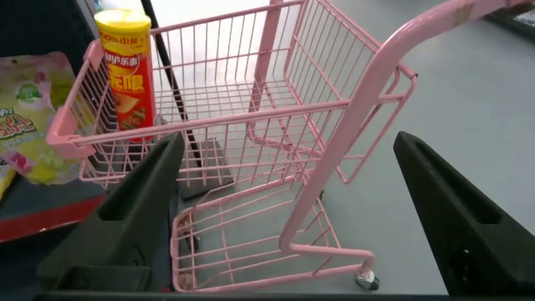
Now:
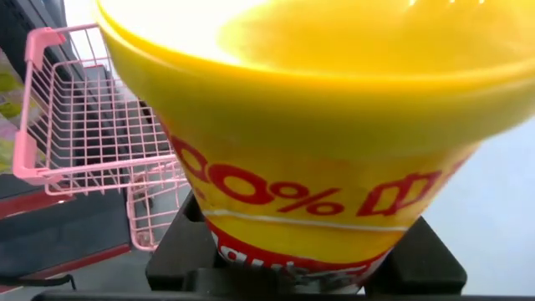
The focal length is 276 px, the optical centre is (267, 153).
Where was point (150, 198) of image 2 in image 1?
[195, 235]
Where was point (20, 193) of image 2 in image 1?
[62, 201]
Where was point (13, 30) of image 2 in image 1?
[81, 44]
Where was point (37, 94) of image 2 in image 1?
[87, 85]
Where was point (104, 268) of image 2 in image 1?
out of view
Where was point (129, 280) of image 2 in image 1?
out of view
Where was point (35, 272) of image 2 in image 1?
out of view
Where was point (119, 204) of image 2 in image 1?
[163, 241]
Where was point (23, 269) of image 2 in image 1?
out of view
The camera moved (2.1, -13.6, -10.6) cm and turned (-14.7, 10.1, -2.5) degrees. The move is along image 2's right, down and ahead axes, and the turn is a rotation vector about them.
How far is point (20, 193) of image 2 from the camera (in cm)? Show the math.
In image 1: (62, 201)
Lens distortion: small
With the camera's turn undone = (62, 201) rotated by (14.7, -10.1, 2.5) degrees = (-24, 120)
Shift in y = 120 - 193 = -73 px
Pixels from centre = 120 - 153 = -33 px
Depth = (focal length · move down - pixels from centre · move ahead) / shift = (276 · (-13.6) - (-33) · (-10.6)) / (-73) = (-3753.6 - 349.8) / (-73) = -4103.4 / (-73) = 56.2 cm
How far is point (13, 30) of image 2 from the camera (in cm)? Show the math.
In image 1: (81, 44)
Lens distortion: small
With the camera's turn undone = (81, 44) rotated by (14.7, -10.1, 2.5) degrees = (-36, -92)
Shift in y = -92 - 30 = -122 px
Pixels from centre = -92 - 153 = -245 px
Depth = (focal length · move down - pixels from centre · move ahead) / shift = (276 · (-13.6) - (-245) · (-10.6)) / (-122) = (-3753.6 - 2597) / (-122) = -6350.6 / (-122) = 52.1 cm
